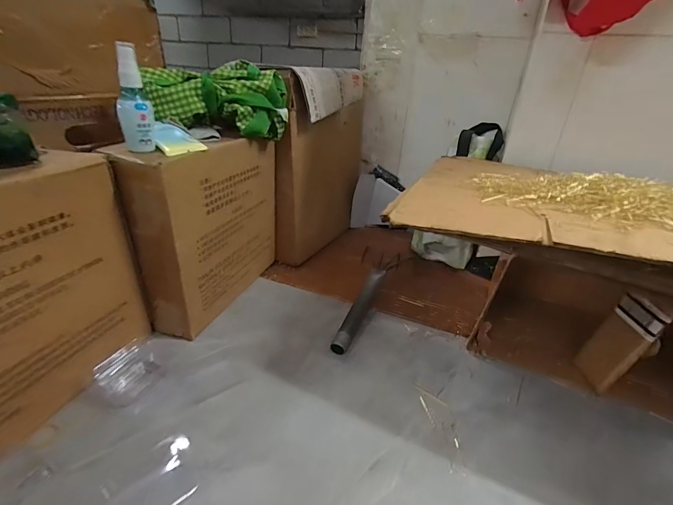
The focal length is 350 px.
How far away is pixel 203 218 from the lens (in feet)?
1.656

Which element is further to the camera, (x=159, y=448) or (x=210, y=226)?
(x=210, y=226)

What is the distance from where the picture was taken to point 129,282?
0.485m

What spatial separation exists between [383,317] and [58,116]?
619mm

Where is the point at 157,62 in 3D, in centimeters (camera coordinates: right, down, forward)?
(-33.4, -35.5, 65.8)

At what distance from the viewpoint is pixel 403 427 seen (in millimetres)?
429

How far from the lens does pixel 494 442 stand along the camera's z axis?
42.7cm

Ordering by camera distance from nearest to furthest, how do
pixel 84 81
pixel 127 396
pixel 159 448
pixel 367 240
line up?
pixel 159 448 < pixel 127 396 < pixel 84 81 < pixel 367 240

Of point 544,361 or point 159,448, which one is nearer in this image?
point 159,448

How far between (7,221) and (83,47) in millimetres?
346

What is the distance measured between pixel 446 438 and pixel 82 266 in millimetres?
479

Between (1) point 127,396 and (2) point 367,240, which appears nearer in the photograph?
(1) point 127,396

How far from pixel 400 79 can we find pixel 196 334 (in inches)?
28.72

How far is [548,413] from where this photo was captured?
0.465 meters

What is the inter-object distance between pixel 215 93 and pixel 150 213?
0.222 meters

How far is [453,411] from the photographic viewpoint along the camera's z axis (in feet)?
1.505

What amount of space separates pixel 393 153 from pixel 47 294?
2.560 ft

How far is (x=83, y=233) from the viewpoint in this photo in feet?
1.354

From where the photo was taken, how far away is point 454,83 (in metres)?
0.816

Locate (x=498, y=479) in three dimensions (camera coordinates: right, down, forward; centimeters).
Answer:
(17.9, 25.0, 38.8)

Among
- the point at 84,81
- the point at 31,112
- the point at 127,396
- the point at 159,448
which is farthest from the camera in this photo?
the point at 84,81

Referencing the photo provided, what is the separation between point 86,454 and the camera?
0.381m

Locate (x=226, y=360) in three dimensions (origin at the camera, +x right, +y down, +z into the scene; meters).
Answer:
(-0.157, 0.154, 0.502)
